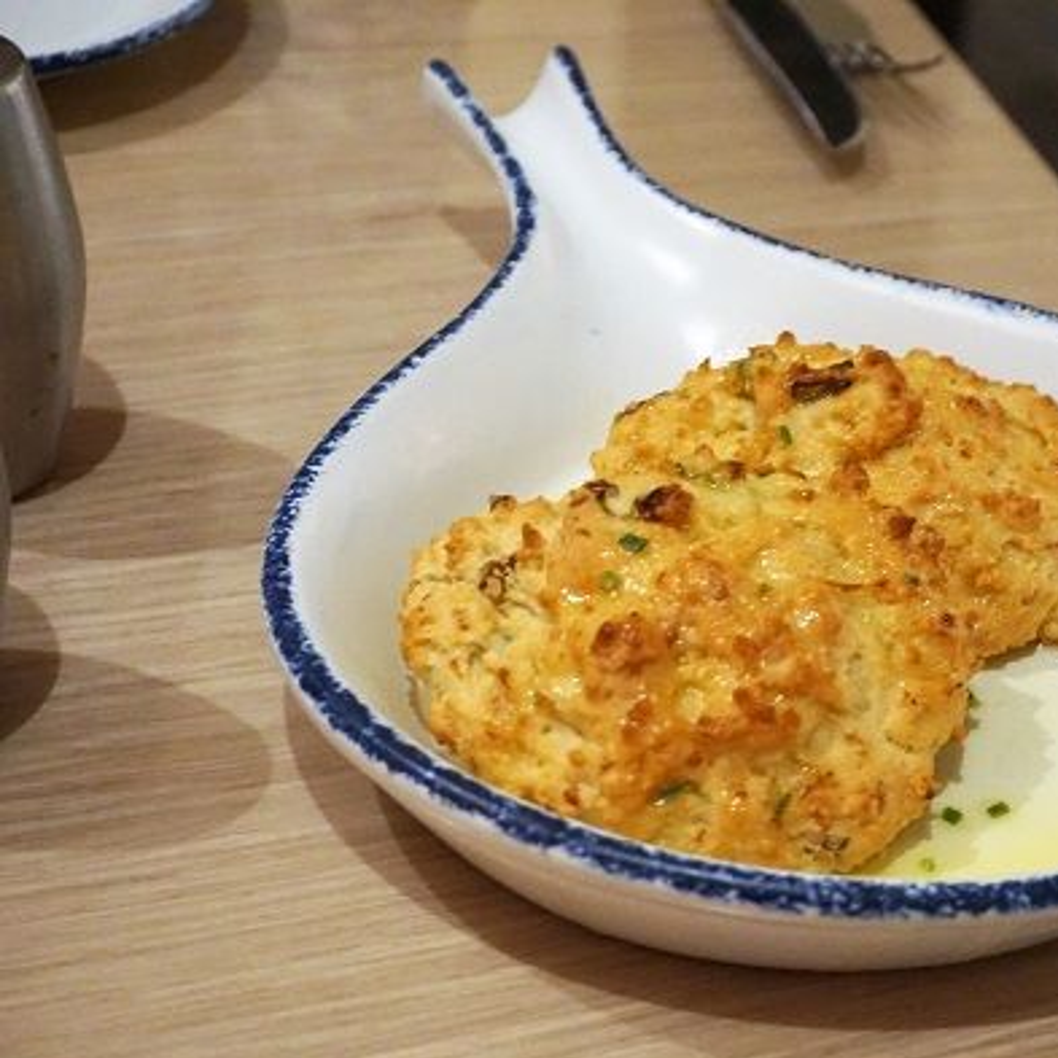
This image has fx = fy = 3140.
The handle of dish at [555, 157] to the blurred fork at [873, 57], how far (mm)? Approximately 111 mm
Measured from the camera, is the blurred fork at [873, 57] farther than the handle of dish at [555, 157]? Yes
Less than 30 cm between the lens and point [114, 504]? No
